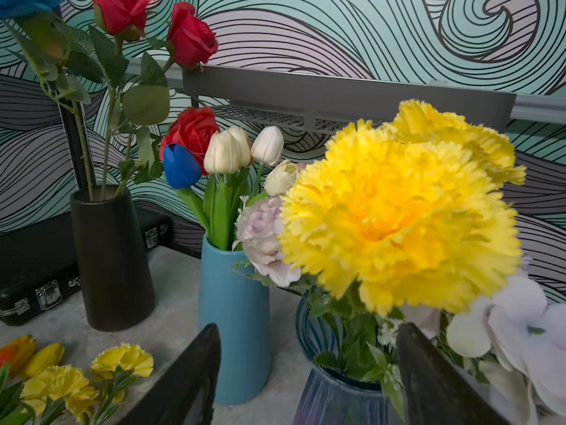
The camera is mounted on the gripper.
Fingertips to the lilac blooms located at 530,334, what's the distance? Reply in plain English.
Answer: Around 10.6 centimetres, I'd say.
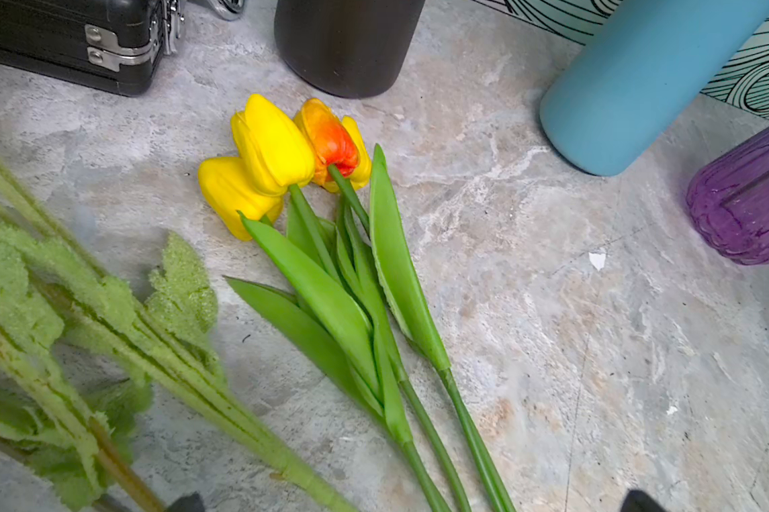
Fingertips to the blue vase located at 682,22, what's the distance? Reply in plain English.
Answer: Around 35.5 centimetres, I'd say.
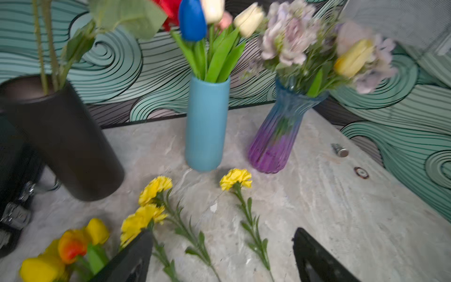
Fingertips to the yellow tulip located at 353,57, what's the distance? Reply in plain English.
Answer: Around 27.0 centimetres, I'd say.
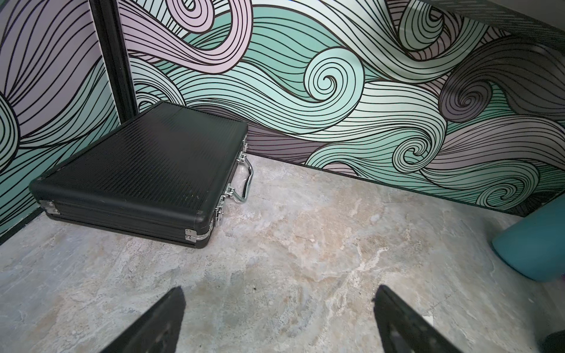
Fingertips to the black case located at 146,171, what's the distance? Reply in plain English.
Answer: Around 28.3 centimetres, I'd say.
